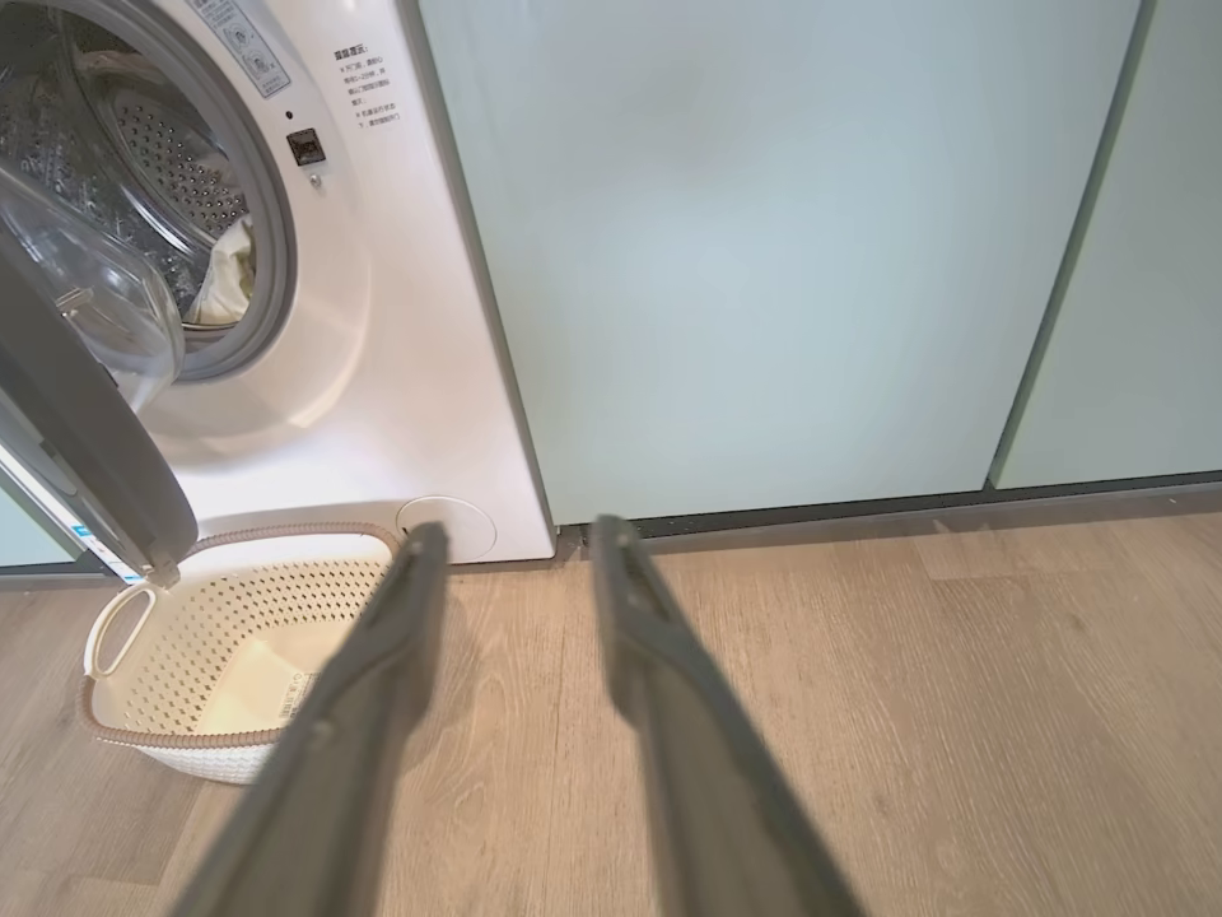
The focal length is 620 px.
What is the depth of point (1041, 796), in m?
0.444
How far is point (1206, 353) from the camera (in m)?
0.453
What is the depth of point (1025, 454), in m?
0.533
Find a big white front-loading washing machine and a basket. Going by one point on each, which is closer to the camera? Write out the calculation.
Big white front-loading washing machine: pixel (335, 418), depth ≈ 58.0 cm
Basket: pixel (194, 698), depth ≈ 65.4 cm
Depths: 58.0 < 65.4
Closer: big white front-loading washing machine
